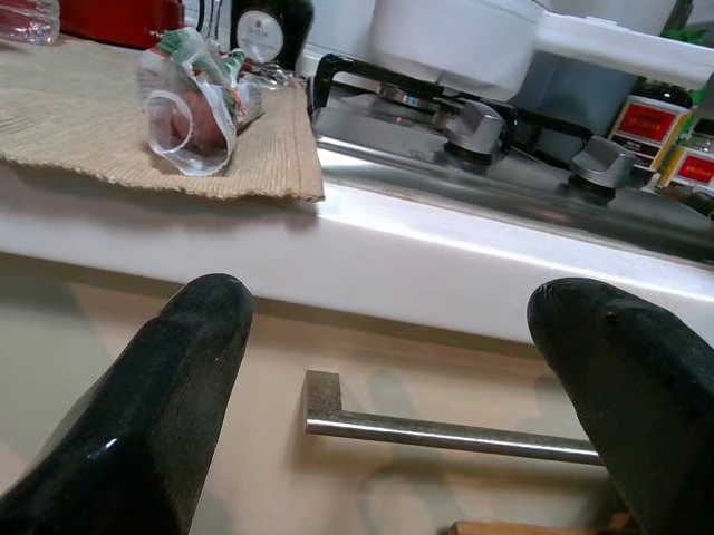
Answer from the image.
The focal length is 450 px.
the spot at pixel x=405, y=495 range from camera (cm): 25.7
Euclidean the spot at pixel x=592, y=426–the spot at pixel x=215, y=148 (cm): 13.6
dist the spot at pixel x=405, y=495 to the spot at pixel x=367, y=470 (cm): 3.2
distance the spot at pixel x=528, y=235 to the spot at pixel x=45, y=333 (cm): 21.4
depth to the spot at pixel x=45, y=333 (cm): 19.2
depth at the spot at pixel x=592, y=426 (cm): 8.4
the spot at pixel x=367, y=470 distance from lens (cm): 24.5
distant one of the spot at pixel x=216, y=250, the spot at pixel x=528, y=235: spot at pixel x=528, y=235
